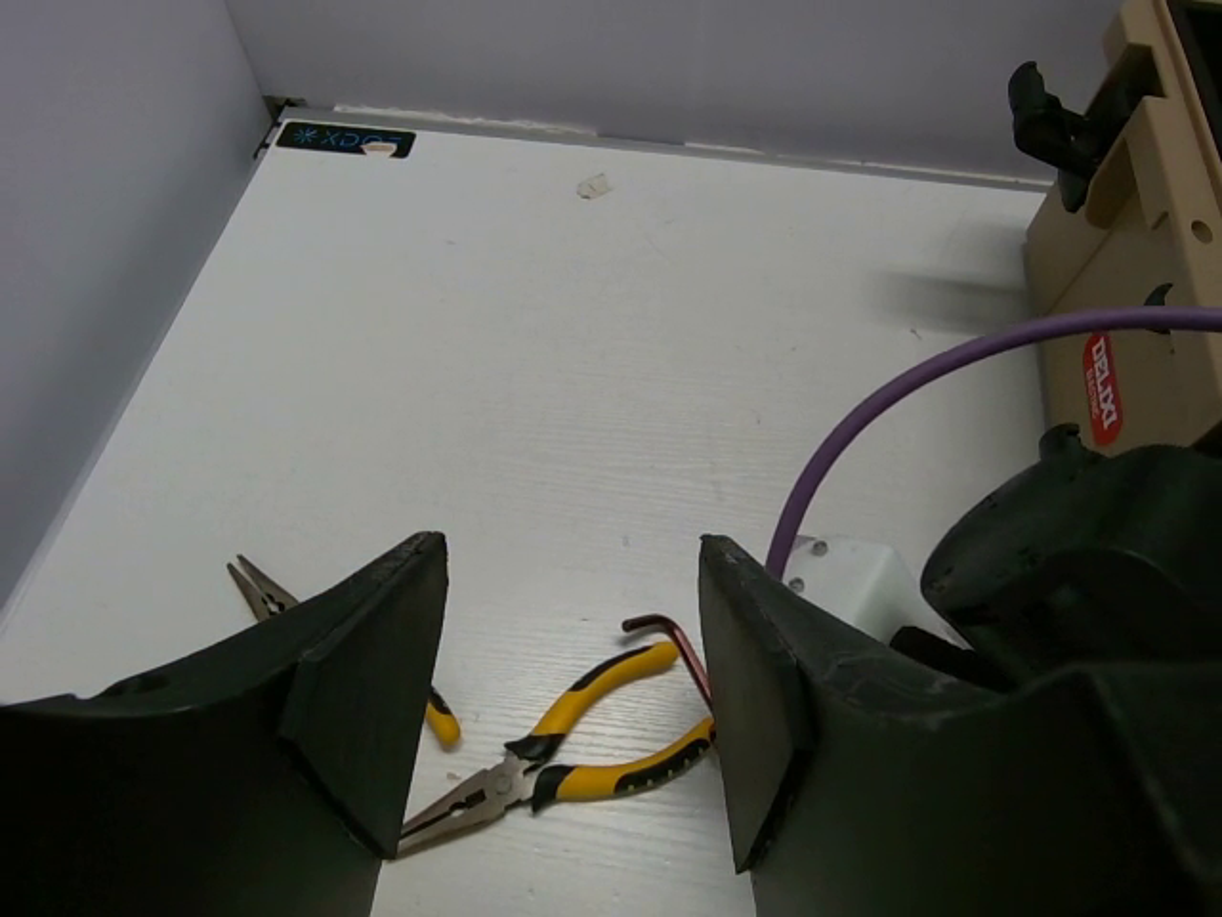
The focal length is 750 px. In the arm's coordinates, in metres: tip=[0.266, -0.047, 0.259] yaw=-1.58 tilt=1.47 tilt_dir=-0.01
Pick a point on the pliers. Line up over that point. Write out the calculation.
Pliers: pixel (260, 591)
Spot straight below the gripper: (555, 783)
Error right in the picture ≈ -0.163 m
Error up in the picture ≈ 0.095 m
Picture right, in the arm's axes = (cos(yaw), sin(yaw)) = (cos(-1.58), sin(-1.58)) = (-0.009, -1.000)
Picture up, in the arm's axes = (-sin(yaw), cos(yaw)) = (1.000, -0.009)
Move = error right × picture right + error up × picture up = -0.163 × (-0.009, -1.000) + 0.095 × (1.000, -0.009) = (0.096, 0.162) m
New position = tip + move = (0.266, -0.047) + (0.096, 0.162) = (0.362, 0.115) m
Distance to move = √(0.096² + 0.162²) = 0.188 m
Lined up already (within 0.02 m)? 0.188 ≥ 0.02, so no
